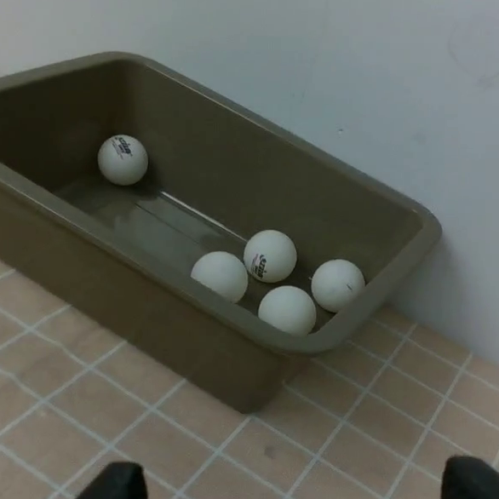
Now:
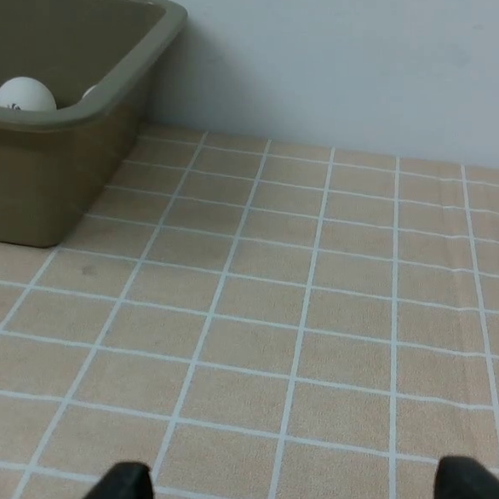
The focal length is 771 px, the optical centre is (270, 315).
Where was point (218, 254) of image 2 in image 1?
[386, 475]
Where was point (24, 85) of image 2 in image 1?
[275, 241]
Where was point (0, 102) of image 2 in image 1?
[249, 252]
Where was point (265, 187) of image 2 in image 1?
[451, 409]
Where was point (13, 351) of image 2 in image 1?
out of view
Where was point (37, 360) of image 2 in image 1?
out of view
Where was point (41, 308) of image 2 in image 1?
[219, 481]
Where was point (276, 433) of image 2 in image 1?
out of view
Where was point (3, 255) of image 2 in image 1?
[205, 407]
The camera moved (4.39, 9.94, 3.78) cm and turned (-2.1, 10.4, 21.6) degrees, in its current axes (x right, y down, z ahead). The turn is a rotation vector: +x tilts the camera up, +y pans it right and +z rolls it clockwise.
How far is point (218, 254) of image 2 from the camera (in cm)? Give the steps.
Match in image 1: (386, 475)
Lens distortion: small
Corrected for the turn = (386, 475) rotated by (2.1, -10.4, -21.6) degrees = (292, 417)
Parallax in y = 417 − 254 = 163 px
Pixels from centre = 417 − 315 = 102 px
Depth = (focal length × move down − pixels from centre × move ahead) ÷ parallax = (771 × 9.94 − 102 × 3.78) ÷ 163 = (7663.74 − 385.56) ÷ 163 = 7278.18 ÷ 163 = 44.7 cm
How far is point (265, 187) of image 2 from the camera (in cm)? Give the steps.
Match in image 1: (451, 409)
Lens distortion: small
Corrected for the turn = (451, 409) rotated by (2.1, -10.4, -21.6) degrees = (327, 333)
Parallax in y = 333 − 187 = 146 px
Pixels from centre = 333 − 315 = 18 px
Depth = (focal length × move down − pixels from centre × move ahead) ÷ parallax = (771 × 9.94 − 18 × 3.78) ÷ 146 = (7663.74 − 68.04) ÷ 146 = 7595.7 ÷ 146 = 52.0 cm
